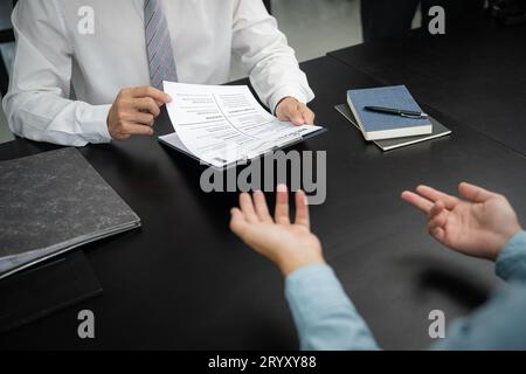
[INFO] depth to the navy blue notebook seen at 383,119: 1.4 metres
[INFO] width (the navy blue notebook seen at 383,119): 0.1 metres
[INFO] Distance (the shirt cuff seen at 313,292, the black pen on notebook seen at 396,111): 0.6 metres
